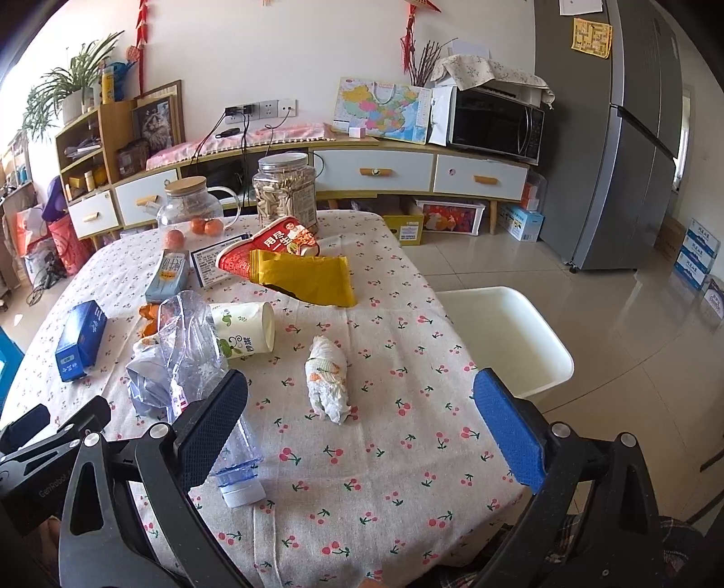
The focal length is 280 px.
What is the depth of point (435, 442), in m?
0.209
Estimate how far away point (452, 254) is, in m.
1.094
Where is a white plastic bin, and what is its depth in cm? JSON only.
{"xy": [506, 335], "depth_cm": 49.5}
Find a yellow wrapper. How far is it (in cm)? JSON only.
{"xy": [315, 280], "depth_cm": 32.9}
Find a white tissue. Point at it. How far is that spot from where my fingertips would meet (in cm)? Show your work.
Where the fingertips would meet: pixel (364, 372), depth: about 12.9 cm
White tissue: pixel (325, 366), depth: about 23.7 cm
Ahead = object depth - fingertip depth = 23.7 - 12.9 = 10.8 cm
Right of the fingertips: about -3.3 cm
Down from the fingertips: about 2.6 cm
Straight-line distance = sqrt(ahead^2 + right^2 + down^2) = sqrt(10.8^2 + (-3.3)^2 + 2.6^2) = 11.6 cm
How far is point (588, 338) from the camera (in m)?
0.715
